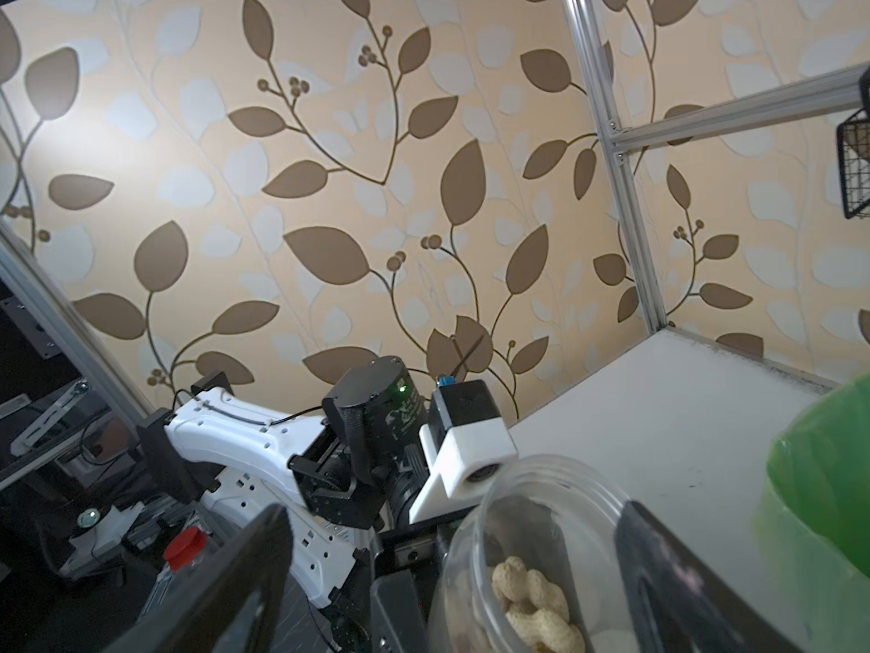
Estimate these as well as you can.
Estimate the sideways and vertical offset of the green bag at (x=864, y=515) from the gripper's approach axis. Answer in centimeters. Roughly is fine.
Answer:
You'd move 32 cm to the right and 17 cm down.
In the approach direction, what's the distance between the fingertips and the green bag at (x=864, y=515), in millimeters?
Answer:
133 mm forward.
